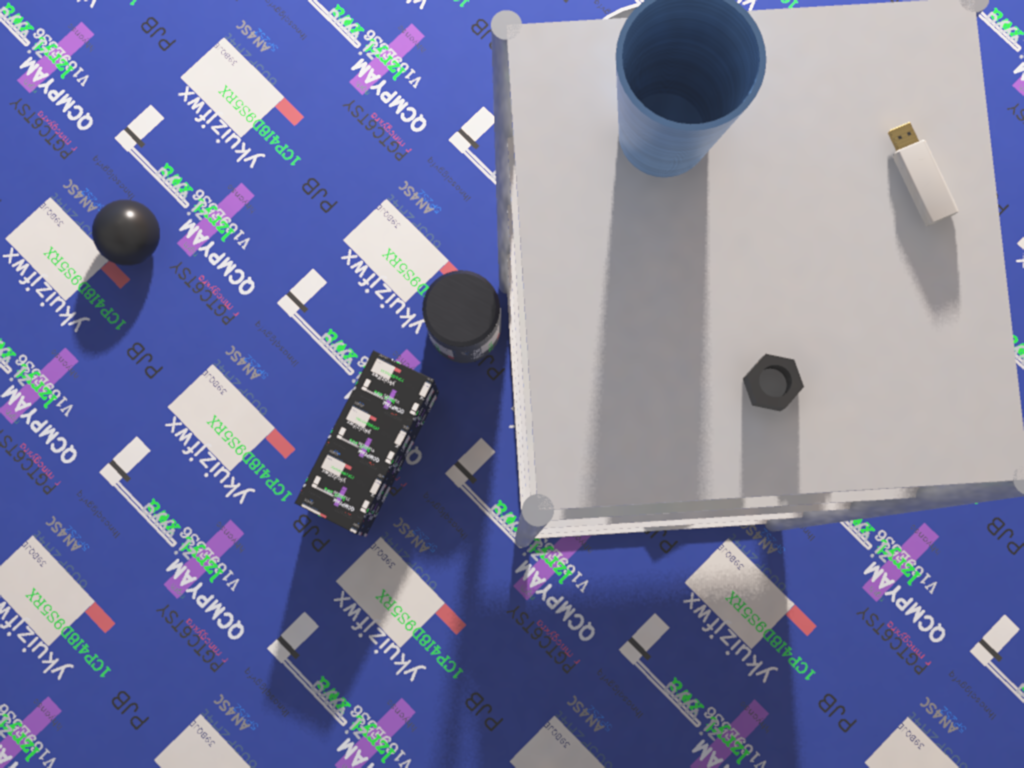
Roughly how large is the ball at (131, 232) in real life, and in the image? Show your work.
Physical size: about 6.4 cm
Edge pixels: (92, 232), (159, 232)
Size in the image = 159 - 92 = 67 px
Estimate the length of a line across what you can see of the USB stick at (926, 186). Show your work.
Physical size: about 5.4 cm
Edge pixels: (898, 127), (942, 219)
Size in the image = sqrt((942 - 898)^2 + (219 - 127)^2) = 102 px
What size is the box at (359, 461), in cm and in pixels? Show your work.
Physical size: about 16.1 cm
Edge pixels: (330, 520), (407, 367)
Size in the image = sqrt((407 - 330)^2 + (520 - 367)^2) = 171 px
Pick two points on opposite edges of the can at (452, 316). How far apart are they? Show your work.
Physical size: about 7.2 cm
Edge pixels: (423, 316), (499, 316)
Size in the image = 499 - 423 = 76 px
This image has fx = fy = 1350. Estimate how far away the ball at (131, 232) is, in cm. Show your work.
Distance from the camera = focal length * physical size / size in the image = 1350 * 6.4 / 67 = 129.0 cm
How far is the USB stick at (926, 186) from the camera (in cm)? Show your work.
Distance from the camera = focal length * physical size / size in the image = 1350 * 5.4 / 102 = 71.5 cm
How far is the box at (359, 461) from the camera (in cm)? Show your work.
Distance from the camera = focal length * physical size / size in the image = 1350 * 16.1 / 171 = 127.1 cm
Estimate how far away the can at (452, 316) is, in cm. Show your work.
Distance from the camera = focal length * physical size / size in the image = 1350 * 7.2 / 76 = 127.9 cm
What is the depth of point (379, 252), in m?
1.40
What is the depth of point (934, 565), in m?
1.35
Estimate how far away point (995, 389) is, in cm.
69.9
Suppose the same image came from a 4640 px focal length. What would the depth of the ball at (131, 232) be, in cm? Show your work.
Distance from the camera = focal length * physical size / size in the image = 4640 * 6.4 / 67 = 443.2 cm
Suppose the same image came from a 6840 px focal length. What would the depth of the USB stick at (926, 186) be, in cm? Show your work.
Distance from the camera = focal length * physical size / size in the image = 6840 * 5.4 / 102 = 362.1 cm
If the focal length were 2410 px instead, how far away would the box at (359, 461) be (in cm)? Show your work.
Distance from the camera = focal length * physical size / size in the image = 2410 * 16.1 / 171 = 226.9 cm
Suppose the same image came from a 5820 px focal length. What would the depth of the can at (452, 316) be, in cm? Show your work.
Distance from the camera = focal length * physical size / size in the image = 5820 * 7.2 / 76 = 551.4 cm
